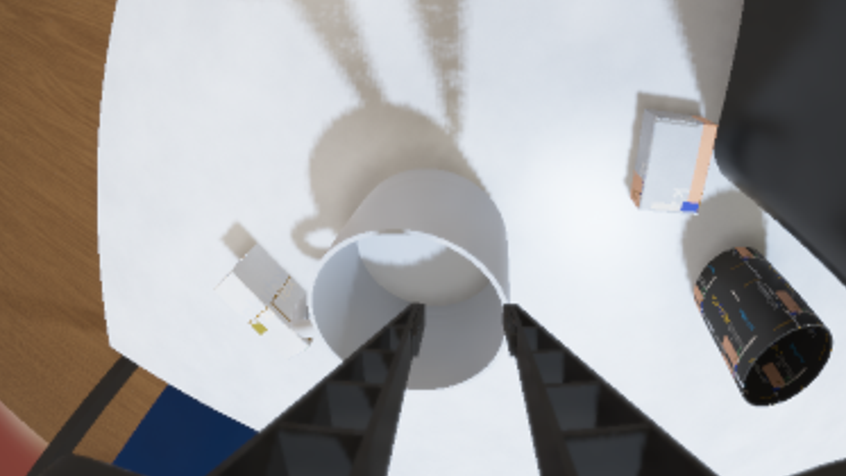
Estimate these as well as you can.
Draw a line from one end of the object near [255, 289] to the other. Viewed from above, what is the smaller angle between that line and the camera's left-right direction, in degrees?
about 49 degrees

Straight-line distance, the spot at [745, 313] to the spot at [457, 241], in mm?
about 165 millimetres

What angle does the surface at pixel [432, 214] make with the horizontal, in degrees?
about 90 degrees

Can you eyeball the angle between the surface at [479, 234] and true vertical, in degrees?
about 0 degrees

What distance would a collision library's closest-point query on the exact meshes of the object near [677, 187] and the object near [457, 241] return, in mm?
about 74 millimetres

